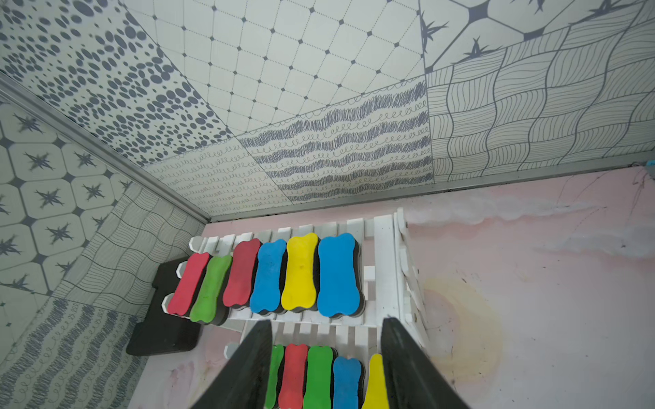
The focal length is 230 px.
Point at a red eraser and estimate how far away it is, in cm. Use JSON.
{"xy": [180, 303], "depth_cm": 26.8}
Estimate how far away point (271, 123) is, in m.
0.492
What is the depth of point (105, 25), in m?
0.381
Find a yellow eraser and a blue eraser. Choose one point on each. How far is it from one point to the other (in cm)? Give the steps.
Yellow eraser: pixel (299, 294), depth ≈ 21.4 cm
Blue eraser: pixel (271, 260), depth ≈ 25.0 cm
Offset across the image ≈ 4.0 cm
Depth offset = 25.0 − 21.4 = 3.6 cm
Total distance = √(offset across the image² + depth offset²) = √(4.0² + 3.6²) = 5.4 cm
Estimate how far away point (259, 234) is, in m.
0.305
